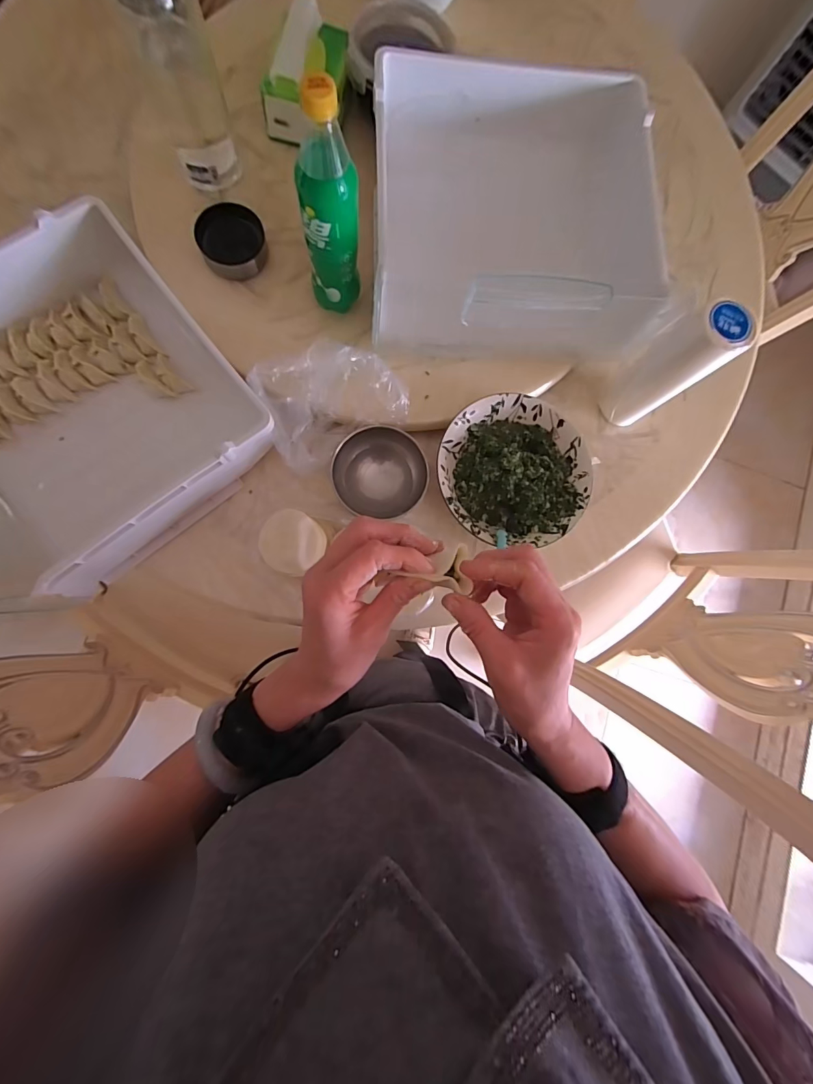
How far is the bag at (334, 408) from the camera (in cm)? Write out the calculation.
Opposite edges: (274, 443), (404, 386)
True size ≈ 17.9 cm
Size in the image = √((404 − 274)² + (443 − 386)²) = 142 px
Focal length ≈ 420 px
Depth = focal length × true size ÷ size in the image = 420 × 17.9 ÷ 142 = 52.9 cm
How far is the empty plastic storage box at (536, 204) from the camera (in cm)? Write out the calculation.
Opposite edges: (514, 64), (514, 357)
True size ≈ 38.9 cm
Size in the image = 357 − 64 = 293 px
Depth = focal length × true size ÷ size in the image = 420 × 38.9 ÷ 293 = 55.8 cm
